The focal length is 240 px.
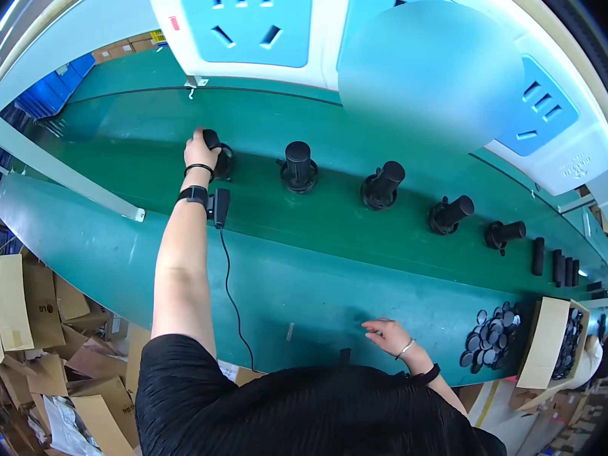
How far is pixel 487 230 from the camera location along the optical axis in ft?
2.13

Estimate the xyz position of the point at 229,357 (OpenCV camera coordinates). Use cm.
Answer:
(-19.3, 33.9, 52.4)

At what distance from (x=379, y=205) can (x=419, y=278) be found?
0.797 ft

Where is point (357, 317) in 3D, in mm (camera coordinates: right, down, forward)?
(142, 232, 568)

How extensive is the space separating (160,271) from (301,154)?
0.36 m

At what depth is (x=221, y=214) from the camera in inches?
15.68

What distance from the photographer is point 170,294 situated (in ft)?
0.79

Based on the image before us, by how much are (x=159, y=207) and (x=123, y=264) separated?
215 mm

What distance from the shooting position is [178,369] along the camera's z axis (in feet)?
0.52

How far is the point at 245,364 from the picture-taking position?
20.56 inches

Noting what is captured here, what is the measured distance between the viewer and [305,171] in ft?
1.89

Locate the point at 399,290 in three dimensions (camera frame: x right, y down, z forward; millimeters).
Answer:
(262, 169, 590)

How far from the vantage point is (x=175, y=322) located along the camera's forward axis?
0.21 metres

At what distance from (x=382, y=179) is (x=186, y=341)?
1.608ft

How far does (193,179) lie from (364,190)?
0.42 metres

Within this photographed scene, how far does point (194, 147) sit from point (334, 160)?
1.325 ft

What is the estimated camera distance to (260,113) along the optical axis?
0.70m

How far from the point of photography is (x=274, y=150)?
0.65 m
